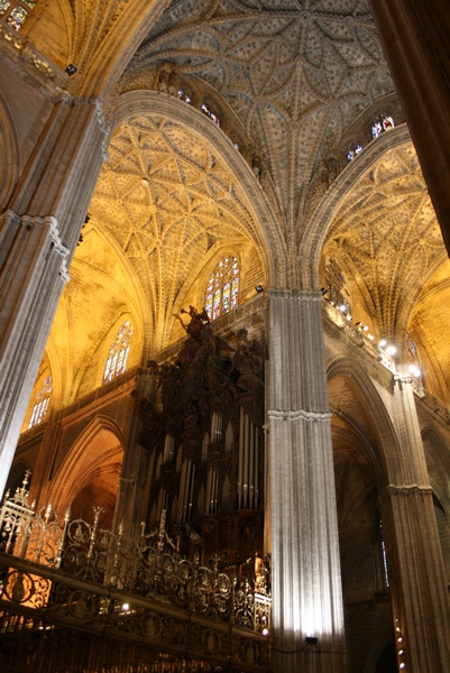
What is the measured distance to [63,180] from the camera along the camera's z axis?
1002 cm

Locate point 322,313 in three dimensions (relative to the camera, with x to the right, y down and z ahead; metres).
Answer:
(2.65, -0.62, 16.06)

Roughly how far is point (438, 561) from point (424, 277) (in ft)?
30.8

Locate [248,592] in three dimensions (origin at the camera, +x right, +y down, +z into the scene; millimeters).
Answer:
(427, 4644, 10734)

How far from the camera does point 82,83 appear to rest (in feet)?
38.1

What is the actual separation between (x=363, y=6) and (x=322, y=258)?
7.01m

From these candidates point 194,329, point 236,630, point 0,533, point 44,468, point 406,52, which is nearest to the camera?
point 406,52

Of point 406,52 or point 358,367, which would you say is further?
point 358,367

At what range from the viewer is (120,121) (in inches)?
533

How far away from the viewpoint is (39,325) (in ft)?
28.5

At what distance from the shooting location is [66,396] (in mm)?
21547

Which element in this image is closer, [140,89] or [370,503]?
[140,89]

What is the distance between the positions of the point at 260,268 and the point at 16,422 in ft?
36.5

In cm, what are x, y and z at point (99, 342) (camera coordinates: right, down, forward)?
(-472, 23, 2227)

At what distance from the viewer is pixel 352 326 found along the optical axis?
679 inches

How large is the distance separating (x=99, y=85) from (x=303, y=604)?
34.5ft

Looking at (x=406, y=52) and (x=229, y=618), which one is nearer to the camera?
(x=406, y=52)

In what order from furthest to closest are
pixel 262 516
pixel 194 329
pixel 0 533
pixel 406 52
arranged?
pixel 194 329, pixel 262 516, pixel 0 533, pixel 406 52

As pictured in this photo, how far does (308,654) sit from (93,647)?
4.02 metres

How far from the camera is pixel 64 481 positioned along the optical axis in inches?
760

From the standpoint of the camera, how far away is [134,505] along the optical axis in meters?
15.6

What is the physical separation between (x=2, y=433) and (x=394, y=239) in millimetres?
15577

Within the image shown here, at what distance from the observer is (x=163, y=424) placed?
16156 millimetres
